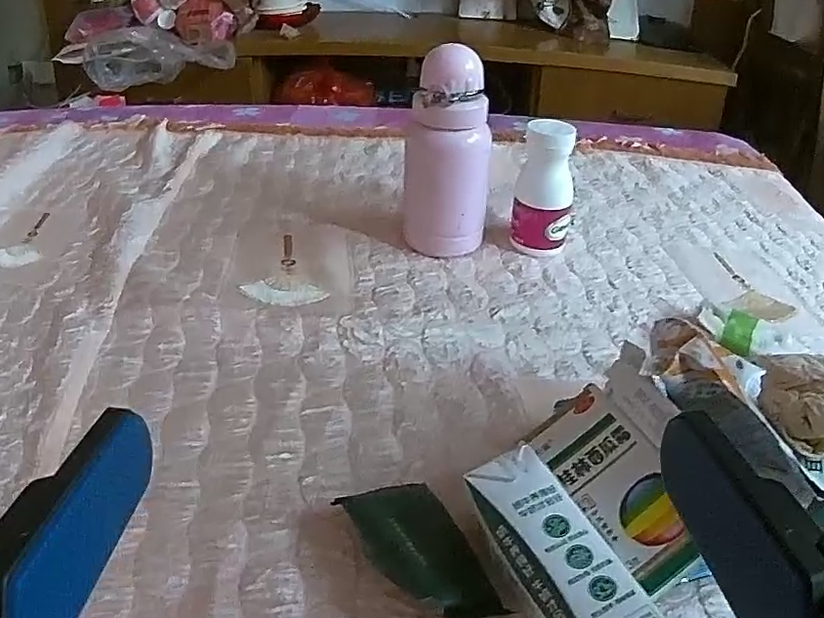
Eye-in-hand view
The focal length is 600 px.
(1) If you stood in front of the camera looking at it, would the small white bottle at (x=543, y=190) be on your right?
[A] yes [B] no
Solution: B
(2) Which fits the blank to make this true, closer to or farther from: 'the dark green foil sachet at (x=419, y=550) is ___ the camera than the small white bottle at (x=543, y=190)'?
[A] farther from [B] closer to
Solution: B
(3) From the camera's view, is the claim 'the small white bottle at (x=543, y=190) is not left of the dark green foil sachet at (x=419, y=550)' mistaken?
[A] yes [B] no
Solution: B
